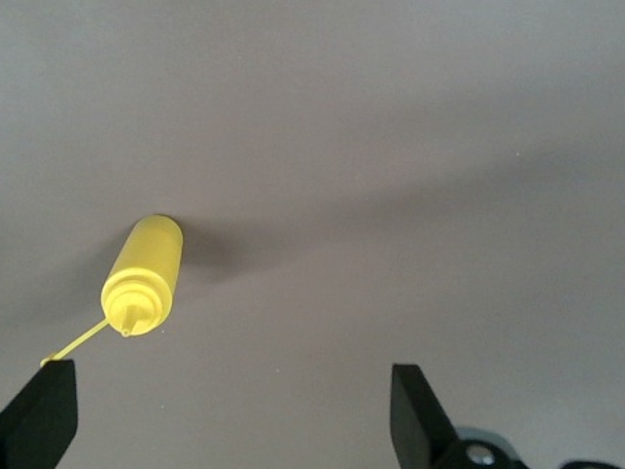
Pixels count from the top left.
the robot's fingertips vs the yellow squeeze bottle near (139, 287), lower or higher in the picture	lower
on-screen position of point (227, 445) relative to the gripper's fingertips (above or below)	below
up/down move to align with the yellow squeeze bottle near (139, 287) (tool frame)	3.4 cm down
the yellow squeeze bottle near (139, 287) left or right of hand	left
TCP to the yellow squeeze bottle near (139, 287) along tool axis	18.9 cm
